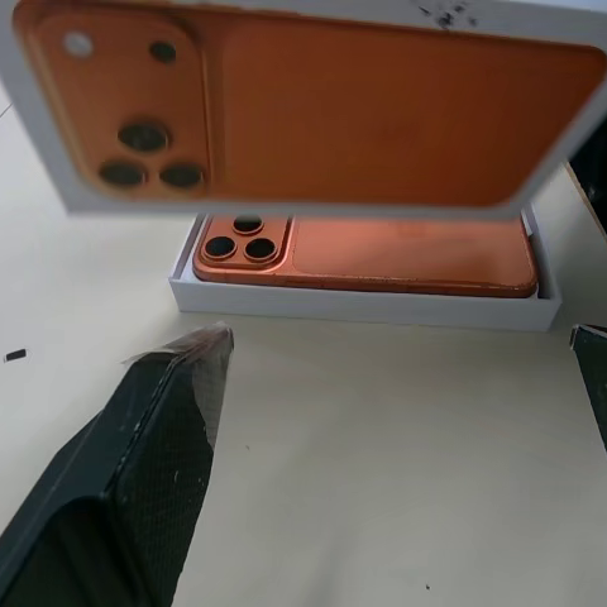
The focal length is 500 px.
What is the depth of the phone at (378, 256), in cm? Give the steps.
Physical size ~ 16.0 cm
Endpoints: (195, 255), (533, 258)
Apparent size = sqrt((533 - 195)**2 + (258 - 255)**2) = 338 px
Distance from the camera = focal length * physical size / apparent size = 500 * 16.0 / 338 = 23.7 cm
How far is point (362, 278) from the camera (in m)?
0.23
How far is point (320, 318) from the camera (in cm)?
23.6
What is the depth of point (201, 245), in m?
0.23
